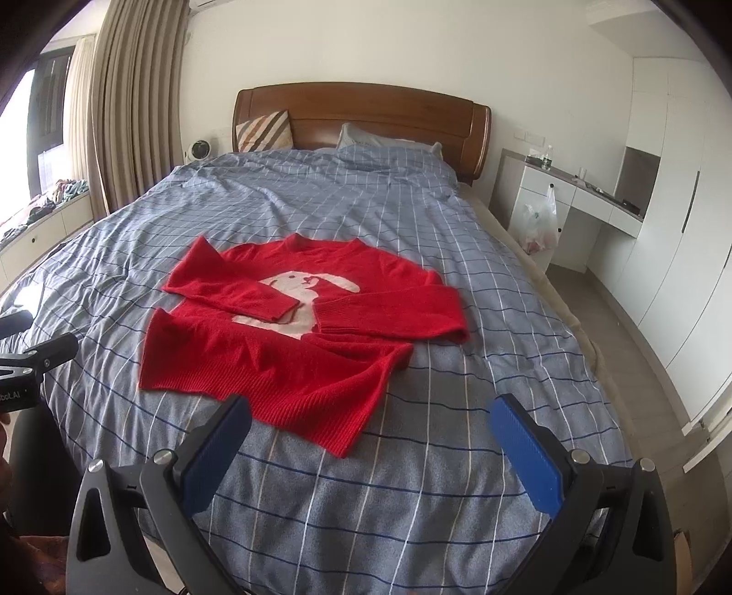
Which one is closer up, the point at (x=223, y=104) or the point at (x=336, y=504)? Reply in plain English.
Of the two, the point at (x=223, y=104) and the point at (x=336, y=504), the one nearest the camera is the point at (x=336, y=504).
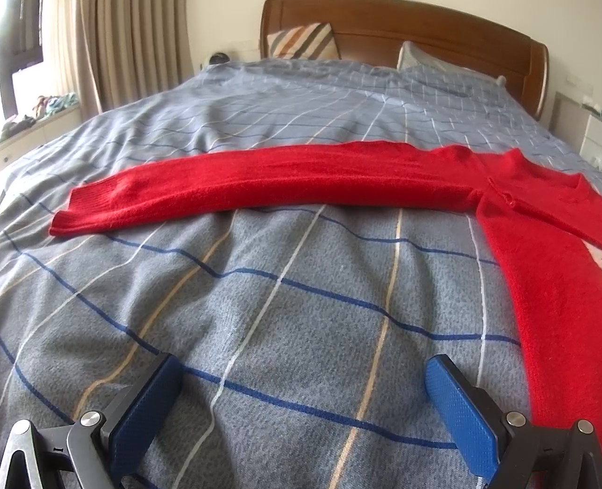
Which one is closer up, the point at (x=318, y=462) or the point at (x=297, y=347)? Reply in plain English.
Of the two, the point at (x=318, y=462) and the point at (x=297, y=347), the one nearest the camera is the point at (x=318, y=462).
